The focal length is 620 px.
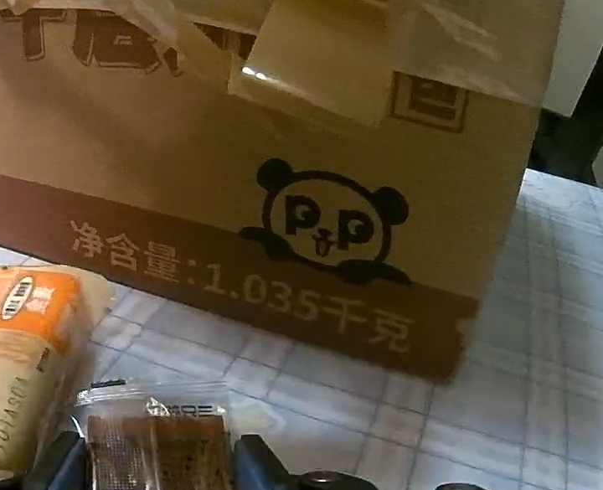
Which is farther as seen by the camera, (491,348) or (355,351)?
(491,348)

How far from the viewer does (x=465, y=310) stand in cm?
18.9

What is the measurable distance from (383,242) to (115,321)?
9.8cm

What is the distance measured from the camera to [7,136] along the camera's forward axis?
211 millimetres

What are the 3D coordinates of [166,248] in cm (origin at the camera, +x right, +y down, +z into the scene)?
(-4.7, 0.1, 21.3)

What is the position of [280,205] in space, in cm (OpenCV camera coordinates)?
(-0.6, -1.2, 19.2)

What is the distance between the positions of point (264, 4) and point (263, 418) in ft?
0.390

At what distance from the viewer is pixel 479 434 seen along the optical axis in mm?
189

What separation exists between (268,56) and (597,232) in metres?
0.287

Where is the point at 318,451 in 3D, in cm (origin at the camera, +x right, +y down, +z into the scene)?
(0.6, 5.9, 17.4)

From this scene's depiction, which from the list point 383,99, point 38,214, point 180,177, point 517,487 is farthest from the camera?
point 38,214

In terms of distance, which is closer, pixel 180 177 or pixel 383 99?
pixel 383 99

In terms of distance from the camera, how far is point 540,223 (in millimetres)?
334

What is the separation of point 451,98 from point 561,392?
0.117m

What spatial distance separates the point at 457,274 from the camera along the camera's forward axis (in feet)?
0.604

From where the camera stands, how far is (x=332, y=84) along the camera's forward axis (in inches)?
4.76

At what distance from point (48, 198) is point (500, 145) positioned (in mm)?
159

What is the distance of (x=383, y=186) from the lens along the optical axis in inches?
7.04

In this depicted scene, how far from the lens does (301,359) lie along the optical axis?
209mm

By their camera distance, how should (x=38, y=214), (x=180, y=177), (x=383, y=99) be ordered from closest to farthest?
(x=383, y=99), (x=180, y=177), (x=38, y=214)

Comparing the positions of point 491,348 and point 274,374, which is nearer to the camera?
point 274,374

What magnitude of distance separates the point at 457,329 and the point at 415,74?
8.0 cm

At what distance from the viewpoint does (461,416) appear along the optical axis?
195mm
